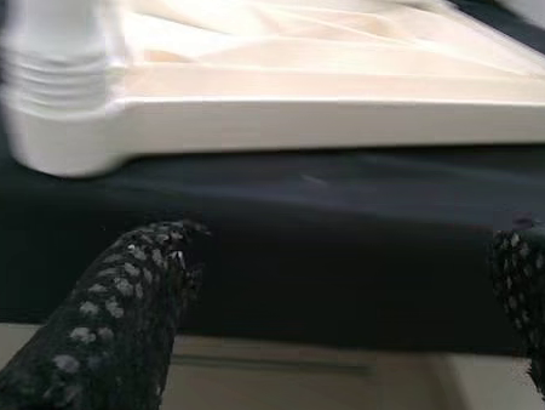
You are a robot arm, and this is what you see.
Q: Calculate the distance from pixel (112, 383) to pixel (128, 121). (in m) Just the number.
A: 0.243
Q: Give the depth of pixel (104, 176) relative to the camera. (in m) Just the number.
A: 0.286
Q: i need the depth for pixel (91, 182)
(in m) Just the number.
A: 0.283
